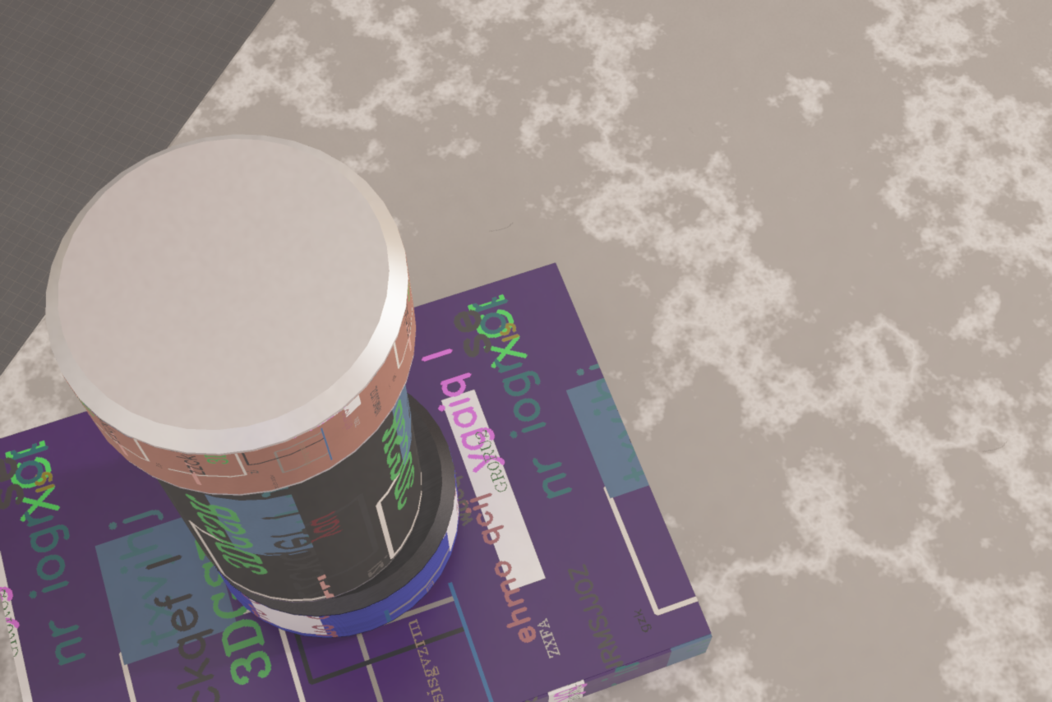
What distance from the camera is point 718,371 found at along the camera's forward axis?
558mm

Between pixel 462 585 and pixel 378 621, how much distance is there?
0.032 meters

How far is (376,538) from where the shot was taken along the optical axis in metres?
0.436

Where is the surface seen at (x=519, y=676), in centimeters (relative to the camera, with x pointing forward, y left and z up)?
(48.6, 0.2, -10.6)

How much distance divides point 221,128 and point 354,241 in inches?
10.88

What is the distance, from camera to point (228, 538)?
0.406 meters

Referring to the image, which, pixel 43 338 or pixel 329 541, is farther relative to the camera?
pixel 43 338

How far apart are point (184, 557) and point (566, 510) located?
0.131 m

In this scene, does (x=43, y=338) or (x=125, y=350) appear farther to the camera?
(x=43, y=338)

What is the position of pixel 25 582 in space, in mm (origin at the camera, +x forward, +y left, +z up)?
(500, 169, -78)

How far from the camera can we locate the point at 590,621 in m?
0.494

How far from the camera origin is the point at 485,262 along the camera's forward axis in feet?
1.897

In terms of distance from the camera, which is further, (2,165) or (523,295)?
(2,165)

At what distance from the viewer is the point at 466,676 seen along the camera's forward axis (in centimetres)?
48.6

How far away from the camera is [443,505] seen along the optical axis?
47.6 cm

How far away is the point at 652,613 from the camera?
49.5 centimetres

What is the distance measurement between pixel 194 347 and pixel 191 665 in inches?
7.32
